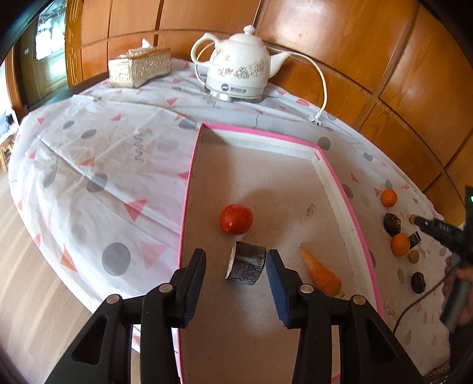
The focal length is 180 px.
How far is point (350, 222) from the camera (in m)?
0.186
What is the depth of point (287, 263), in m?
0.163
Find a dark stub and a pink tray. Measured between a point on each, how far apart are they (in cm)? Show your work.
Dark stub: pixel (246, 263), depth: about 12.5 cm
Pink tray: pixel (332, 176), depth: about 22.7 cm
Difference in the image plane: about 15.3 cm
Depth difference = 22.7 - 12.5 = 10.2 cm
Straight-line distance = sqrt(difference in the image plane^2 + depth difference^2) = sqrt(15.3^2 + 10.2^2) = 18.4 cm
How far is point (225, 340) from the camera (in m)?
0.112
